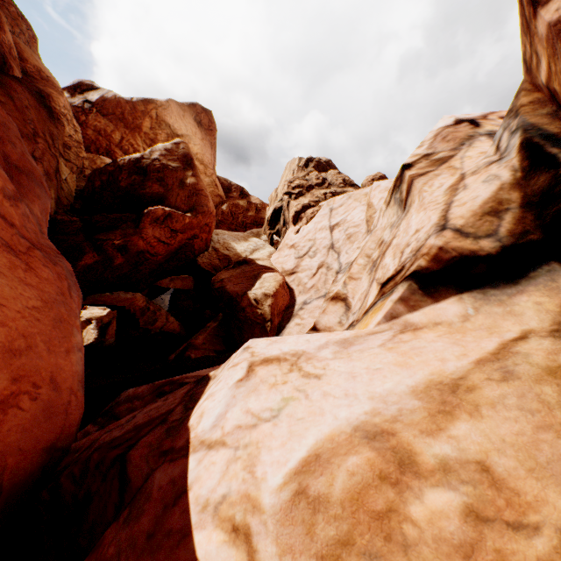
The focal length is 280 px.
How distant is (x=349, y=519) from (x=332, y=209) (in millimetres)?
23987

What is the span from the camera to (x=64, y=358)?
7332mm

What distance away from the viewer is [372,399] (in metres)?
3.77

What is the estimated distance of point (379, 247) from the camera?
325 inches

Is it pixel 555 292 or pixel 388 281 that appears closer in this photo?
pixel 555 292

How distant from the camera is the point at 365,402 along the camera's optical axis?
375cm

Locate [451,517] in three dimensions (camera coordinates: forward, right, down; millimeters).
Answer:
(2662, 1626, 2250)

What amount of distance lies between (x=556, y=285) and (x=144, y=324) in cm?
2507

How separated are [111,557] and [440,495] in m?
4.15

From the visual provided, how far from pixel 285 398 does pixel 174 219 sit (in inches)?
784

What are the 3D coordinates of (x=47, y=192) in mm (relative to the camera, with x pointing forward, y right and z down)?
(9164, -7603, -2878)

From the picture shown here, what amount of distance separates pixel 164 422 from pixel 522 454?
554 cm

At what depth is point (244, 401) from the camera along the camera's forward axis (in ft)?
14.8

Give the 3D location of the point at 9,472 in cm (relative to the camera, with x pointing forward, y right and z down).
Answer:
(523, -506, 359)

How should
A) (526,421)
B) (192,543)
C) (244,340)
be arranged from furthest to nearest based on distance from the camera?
(244,340)
(526,421)
(192,543)

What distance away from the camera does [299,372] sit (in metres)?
4.76

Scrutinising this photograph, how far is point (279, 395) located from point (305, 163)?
3953 cm

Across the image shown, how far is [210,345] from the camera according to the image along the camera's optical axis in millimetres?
22109

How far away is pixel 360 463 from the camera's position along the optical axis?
3059 mm

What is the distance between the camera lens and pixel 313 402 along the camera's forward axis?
160 inches

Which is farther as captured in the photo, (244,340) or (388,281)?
(244,340)

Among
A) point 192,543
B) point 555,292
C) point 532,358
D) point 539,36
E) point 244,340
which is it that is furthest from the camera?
point 244,340

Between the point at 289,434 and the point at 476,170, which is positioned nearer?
the point at 289,434
